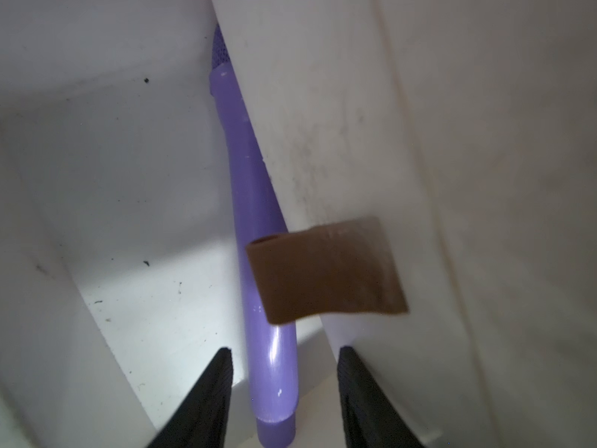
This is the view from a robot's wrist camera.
The scene depth at point (118, 359) is six inches.
In the real scene, point (3, 147) and point (4, 386) are separated by five inches, point to point.
In camera coordinates, point (3, 147) has a depth of five inches.
Weighing point (84, 243) against point (4, 386) for camera distance, the nearer is point (4, 386).
Measured from the camera, the farther of point (250, 245) and point (274, 333) is point (274, 333).
Measured from the camera, point (171, 165) is six inches away.
